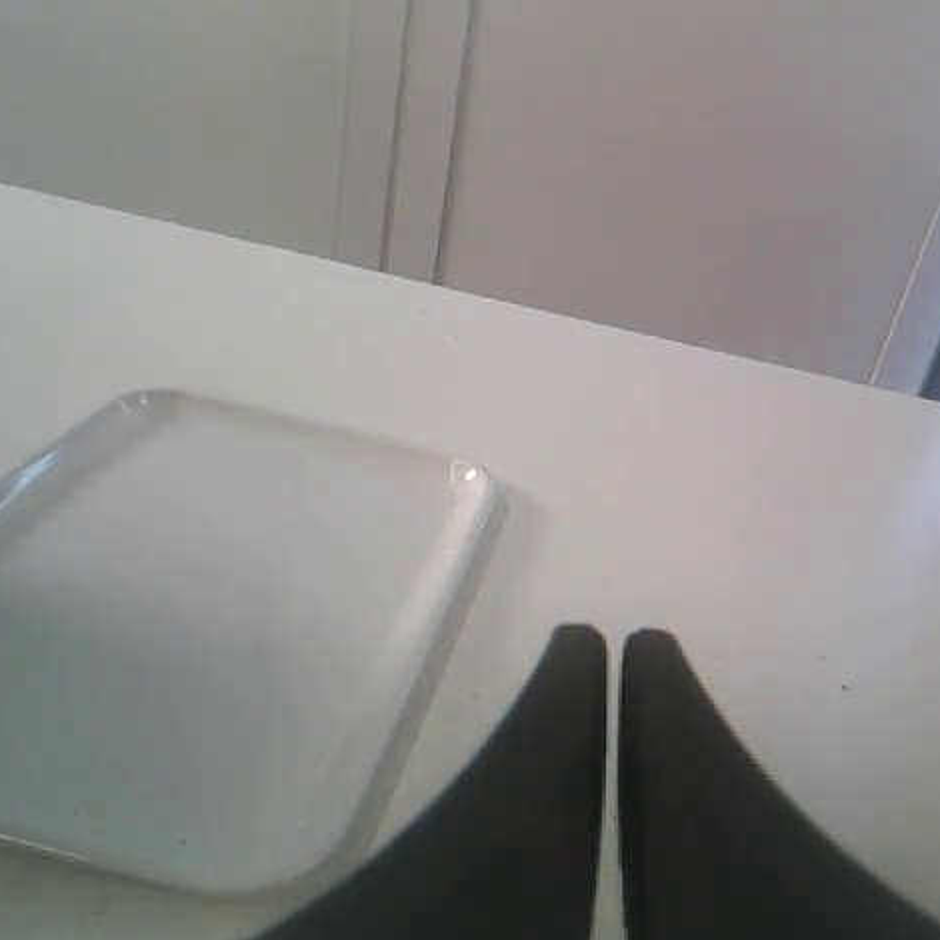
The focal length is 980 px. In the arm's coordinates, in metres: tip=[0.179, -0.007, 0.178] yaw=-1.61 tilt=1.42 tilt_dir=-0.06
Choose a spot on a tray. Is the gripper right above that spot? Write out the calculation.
Tray: at (221, 623)
Spot straight below the gripper: below the image
Error right in the image ≈ -0.123 m
Error up in the image ≈ 0.216 m
Image right, in the arm's axes = (cos(yaw), sin(yaw)) = (cos(-1.61), sin(-1.61)) = (-0.039, -0.999)
Image up, in the arm's axes = (-sin(yaw), cos(yaw)) = (0.999, -0.039)
Move = error right × image right + error up × image up = -0.123 × (-0.039, -0.999) + 0.216 × (0.999, -0.039) = (0.221, 0.114) m
Target = tip + move = (0.179, -0.007) + (0.221, 0.114) = (0.400, 0.107) m
Length of the move = √(0.221² + 0.114²) = 0.249 m
Lined up (within 0.02 m)? 0.249 ≥ 0.02, so no
